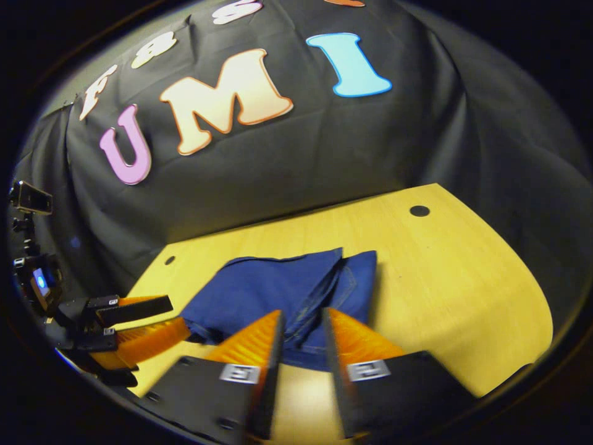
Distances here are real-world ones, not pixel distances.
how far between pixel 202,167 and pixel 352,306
distance from pixel 202,167 to pixel 352,306 is roughly 21.9 in

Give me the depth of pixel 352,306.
The distance from the camera to pixel 352,306 is 9.9 in.

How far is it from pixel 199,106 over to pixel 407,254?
The estimated distance from pixel 407,254 to pixel 199,106 is 26.3 in.

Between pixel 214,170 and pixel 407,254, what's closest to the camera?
Looking at pixel 214,170 and pixel 407,254, what sits nearer the lens is pixel 407,254.

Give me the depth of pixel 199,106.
The z-distance from the camera to pixel 199,106 is 16.3 in.

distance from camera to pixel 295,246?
Measured from the camera, pixel 295,246 is 19.5 in away.

